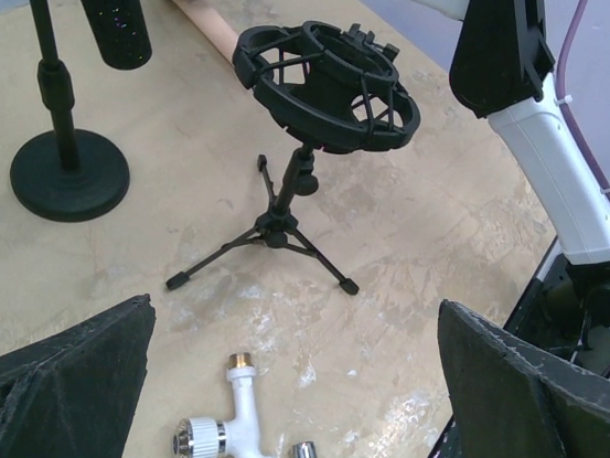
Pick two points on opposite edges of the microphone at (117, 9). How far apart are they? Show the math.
Real size ≈ 3.7 cm
Edge pixels: (89, 20), (139, 1)
Size in the image = √((139 − 89)² + (20 − 1)²) = 53 px
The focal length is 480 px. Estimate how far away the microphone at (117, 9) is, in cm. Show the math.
Distance = focal length × real size / size in the image = 480 × 3.7 / 53 = 33.5 cm
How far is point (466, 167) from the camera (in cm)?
69.8
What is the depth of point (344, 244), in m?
0.560
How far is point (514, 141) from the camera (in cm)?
44.3
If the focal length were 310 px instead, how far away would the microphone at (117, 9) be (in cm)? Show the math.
Distance = focal length × real size / size in the image = 310 × 3.7 / 53 = 21.6 cm
